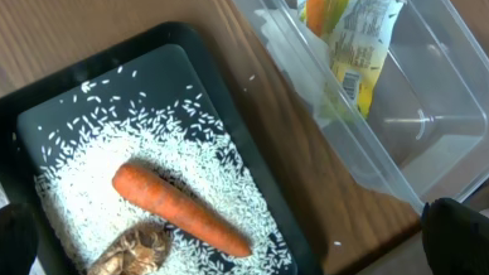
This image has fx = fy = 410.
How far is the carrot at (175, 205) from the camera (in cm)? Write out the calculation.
Actual span: about 13.1 cm
Endpoints: (116, 174), (249, 245)
Span in pixels = sqrt((249 - 116)^2 + (245 - 174)^2) = 151 px
Depth = focal length * actual span / span in pixels = 410 * 13.1 / 151 = 35.6 cm
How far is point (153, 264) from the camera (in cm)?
33.5
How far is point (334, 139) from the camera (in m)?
0.39
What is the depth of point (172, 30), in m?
0.37
